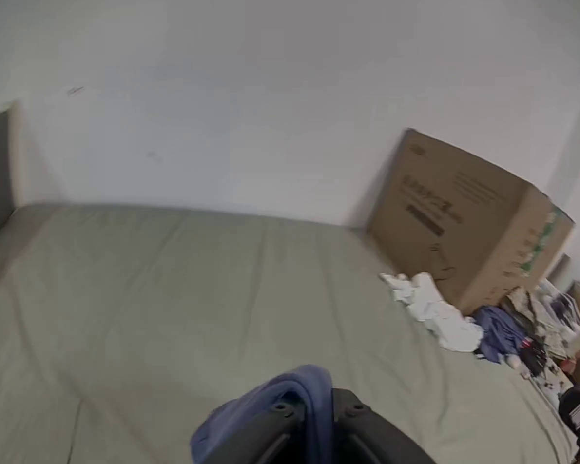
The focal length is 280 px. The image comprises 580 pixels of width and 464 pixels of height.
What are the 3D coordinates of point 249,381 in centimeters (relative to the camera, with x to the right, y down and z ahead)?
(-7.7, 25.8, 43.6)

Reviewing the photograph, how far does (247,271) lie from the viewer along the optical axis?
73.1cm

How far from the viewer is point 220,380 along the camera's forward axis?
0.42m

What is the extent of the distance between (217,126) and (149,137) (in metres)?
0.23

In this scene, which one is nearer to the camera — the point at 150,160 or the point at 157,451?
the point at 157,451

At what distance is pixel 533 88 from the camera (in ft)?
3.33

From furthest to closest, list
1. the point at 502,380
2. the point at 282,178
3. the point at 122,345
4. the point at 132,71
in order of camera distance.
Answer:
the point at 282,178 > the point at 132,71 > the point at 502,380 > the point at 122,345

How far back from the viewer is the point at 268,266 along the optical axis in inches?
30.55

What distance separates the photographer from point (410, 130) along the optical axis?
105.3 cm

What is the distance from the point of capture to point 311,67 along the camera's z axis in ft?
2.86

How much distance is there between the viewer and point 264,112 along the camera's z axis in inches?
36.29

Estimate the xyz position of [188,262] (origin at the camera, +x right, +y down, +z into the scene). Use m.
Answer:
(-0.267, 0.075, 0.702)

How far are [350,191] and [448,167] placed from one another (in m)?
0.43

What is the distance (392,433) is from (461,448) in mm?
551

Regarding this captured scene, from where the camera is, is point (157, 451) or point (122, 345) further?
point (122, 345)

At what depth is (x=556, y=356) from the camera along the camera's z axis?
0.62 meters

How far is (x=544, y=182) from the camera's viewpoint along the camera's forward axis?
4.673 ft

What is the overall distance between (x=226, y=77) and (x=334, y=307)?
79.2cm

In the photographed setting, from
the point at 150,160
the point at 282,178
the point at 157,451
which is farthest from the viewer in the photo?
the point at 282,178

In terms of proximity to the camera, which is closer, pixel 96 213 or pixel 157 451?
pixel 157 451

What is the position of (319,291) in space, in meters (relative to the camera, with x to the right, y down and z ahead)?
(0.080, 0.160, 0.730)

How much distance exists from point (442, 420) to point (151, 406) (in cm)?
55.3

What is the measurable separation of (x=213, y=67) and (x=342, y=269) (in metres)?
0.79
